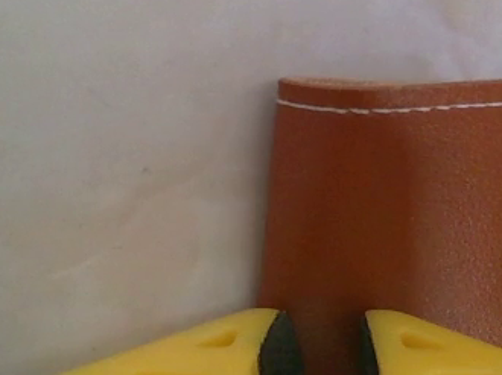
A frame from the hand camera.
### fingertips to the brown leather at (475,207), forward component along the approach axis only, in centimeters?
1.1 centimetres.

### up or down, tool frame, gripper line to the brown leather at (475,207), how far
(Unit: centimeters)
Up: 1.7 centimetres.

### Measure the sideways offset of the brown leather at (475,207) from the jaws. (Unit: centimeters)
Right: 2.5 centimetres.

